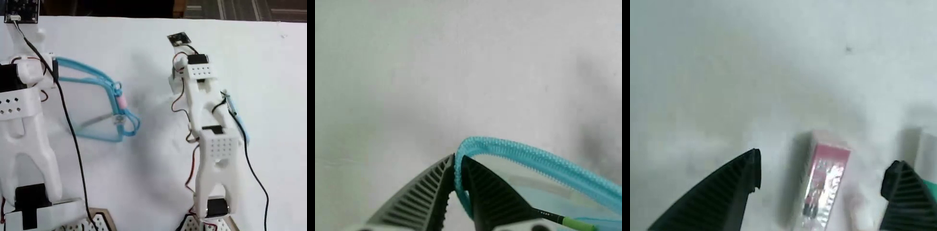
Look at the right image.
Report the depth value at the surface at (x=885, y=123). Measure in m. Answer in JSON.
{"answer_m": 0.141}
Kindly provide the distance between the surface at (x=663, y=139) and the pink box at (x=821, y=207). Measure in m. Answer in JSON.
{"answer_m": 0.089}
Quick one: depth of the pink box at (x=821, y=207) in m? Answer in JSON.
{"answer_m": 0.134}
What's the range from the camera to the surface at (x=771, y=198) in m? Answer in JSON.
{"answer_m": 0.147}
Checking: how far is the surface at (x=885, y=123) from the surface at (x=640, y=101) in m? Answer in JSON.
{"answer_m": 0.125}
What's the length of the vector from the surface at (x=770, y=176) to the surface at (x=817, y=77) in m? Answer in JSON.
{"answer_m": 0.058}
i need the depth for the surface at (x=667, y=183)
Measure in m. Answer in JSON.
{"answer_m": 0.143}
